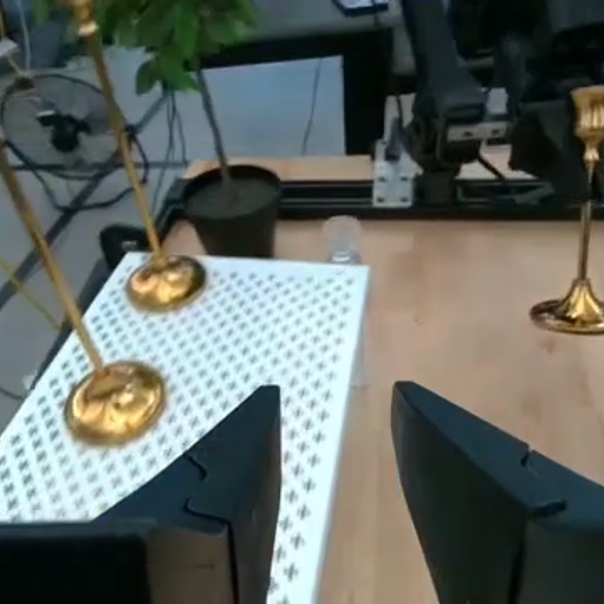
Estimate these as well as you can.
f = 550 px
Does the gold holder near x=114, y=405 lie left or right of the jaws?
left
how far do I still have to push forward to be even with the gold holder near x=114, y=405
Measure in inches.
8.1 inches
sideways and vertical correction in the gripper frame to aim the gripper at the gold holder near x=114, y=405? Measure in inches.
left: 4.6 inches / down: 4.7 inches
